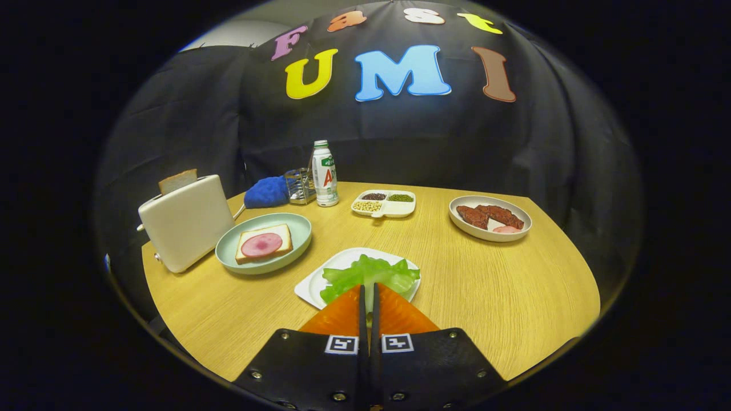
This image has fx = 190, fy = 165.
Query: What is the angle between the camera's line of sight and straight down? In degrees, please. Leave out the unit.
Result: 67
